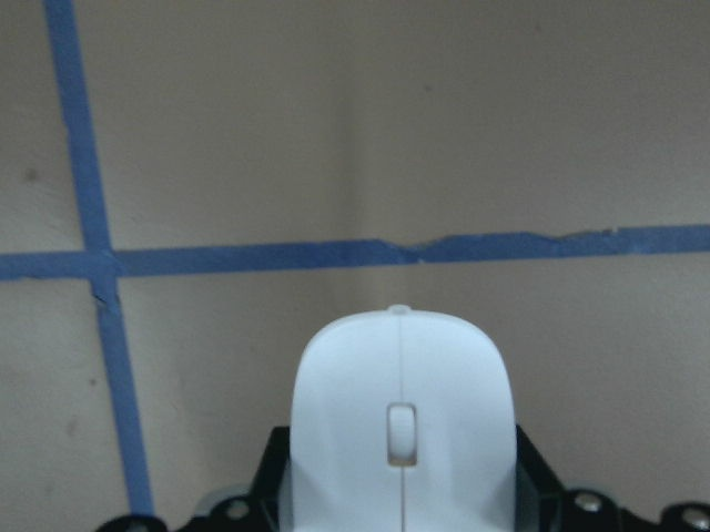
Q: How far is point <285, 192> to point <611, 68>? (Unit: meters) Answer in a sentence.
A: As the crow flies, point <285, 192> to point <611, 68> is 0.120m.
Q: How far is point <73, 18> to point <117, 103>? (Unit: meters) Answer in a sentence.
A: As the crow flies, point <73, 18> to point <117, 103> is 0.030m.
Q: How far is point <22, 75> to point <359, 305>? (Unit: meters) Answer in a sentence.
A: As the crow flies, point <22, 75> to point <359, 305> is 0.142m.
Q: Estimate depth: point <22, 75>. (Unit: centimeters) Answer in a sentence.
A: The distance between the lens and point <22, 75> is 17.6cm.
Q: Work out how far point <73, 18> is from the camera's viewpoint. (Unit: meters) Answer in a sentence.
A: Point <73, 18> lies at roughly 0.172m from the camera.
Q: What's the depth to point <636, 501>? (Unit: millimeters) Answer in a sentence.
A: From the lens, point <636, 501> is about 211mm away.
